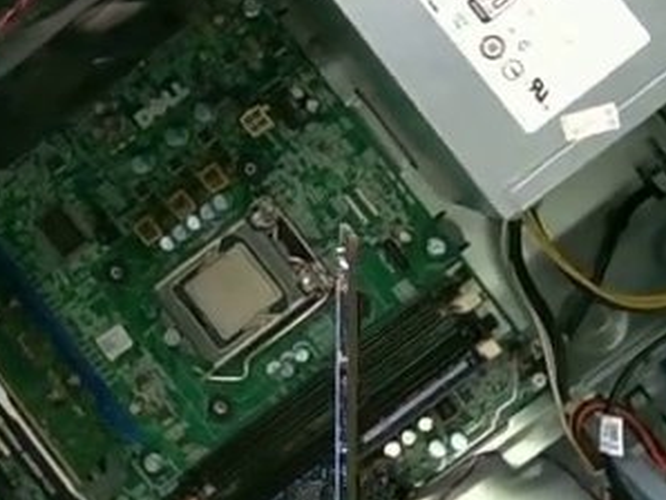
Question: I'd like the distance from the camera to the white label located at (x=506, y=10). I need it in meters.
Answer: Maybe 0.239 m.

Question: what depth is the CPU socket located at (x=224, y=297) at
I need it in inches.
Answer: Maybe 15.1 in.

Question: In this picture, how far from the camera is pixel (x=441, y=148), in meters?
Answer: 0.258 m from the camera.

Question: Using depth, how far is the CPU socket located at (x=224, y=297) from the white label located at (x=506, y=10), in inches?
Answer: Around 7.6 in.

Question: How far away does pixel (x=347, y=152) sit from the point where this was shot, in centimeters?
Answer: It's about 38.4 cm away.

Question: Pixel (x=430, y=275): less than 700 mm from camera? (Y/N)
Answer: Y.

